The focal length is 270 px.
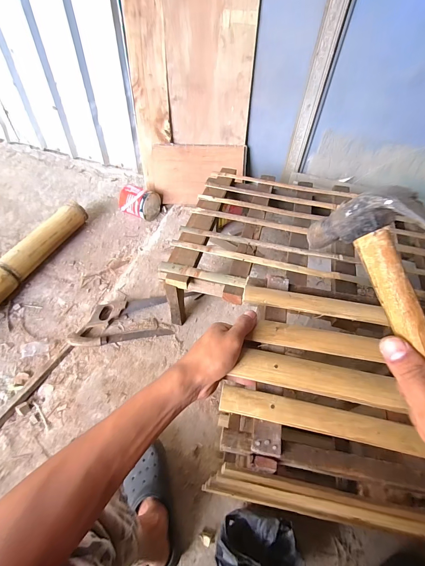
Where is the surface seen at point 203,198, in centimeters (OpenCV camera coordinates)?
(-3.2, -31.9, 102.2)

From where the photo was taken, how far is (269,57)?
108.8cm

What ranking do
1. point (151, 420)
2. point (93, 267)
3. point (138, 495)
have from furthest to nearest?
point (93, 267)
point (138, 495)
point (151, 420)

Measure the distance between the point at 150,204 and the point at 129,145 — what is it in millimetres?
584

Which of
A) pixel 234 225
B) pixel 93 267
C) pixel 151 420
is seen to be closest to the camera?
pixel 151 420

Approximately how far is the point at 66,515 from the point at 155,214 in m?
1.39

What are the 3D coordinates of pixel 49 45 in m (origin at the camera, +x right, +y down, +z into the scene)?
(-0.840, -1.227, 1.395)

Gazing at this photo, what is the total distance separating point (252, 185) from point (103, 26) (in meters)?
1.11

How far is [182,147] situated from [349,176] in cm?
82.5

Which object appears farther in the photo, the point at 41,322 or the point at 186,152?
the point at 186,152

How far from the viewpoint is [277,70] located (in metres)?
1.11

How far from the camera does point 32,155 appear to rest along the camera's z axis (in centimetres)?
191.3

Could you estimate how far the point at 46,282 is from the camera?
120.0 centimetres

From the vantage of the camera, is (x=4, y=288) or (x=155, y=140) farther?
(x=155, y=140)

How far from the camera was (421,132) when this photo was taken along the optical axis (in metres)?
1.08

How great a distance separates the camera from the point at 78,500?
0.24m

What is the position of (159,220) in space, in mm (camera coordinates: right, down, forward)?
(-289, -344, 1488)

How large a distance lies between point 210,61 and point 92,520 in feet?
4.80

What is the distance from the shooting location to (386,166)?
1210 millimetres

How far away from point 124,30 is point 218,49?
0.43 m

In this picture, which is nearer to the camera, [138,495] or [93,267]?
[138,495]

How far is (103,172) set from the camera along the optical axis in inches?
71.03

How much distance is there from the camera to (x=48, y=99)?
5.287 feet
